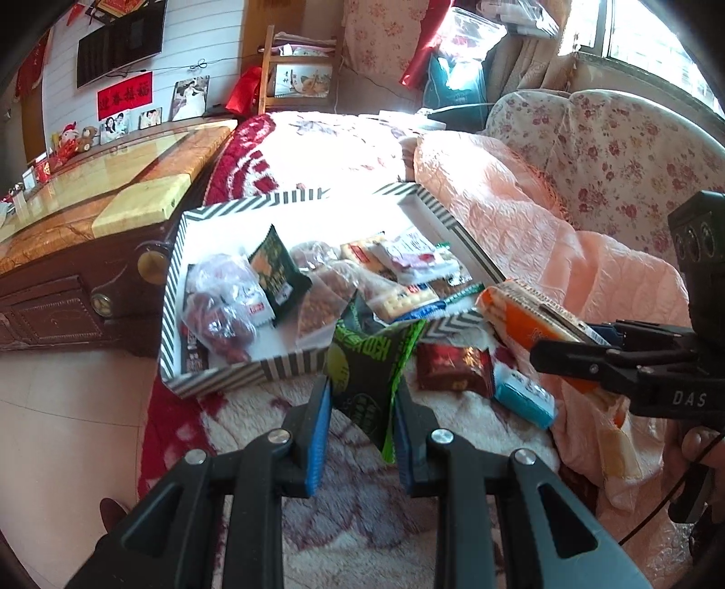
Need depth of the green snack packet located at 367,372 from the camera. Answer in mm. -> 104
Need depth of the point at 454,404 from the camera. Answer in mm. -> 213
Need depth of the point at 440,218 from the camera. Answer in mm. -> 338
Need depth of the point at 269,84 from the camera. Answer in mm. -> 909
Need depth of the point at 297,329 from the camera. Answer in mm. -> 227
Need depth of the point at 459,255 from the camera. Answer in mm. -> 310
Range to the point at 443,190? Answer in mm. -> 343
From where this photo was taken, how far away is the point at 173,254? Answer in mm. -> 230
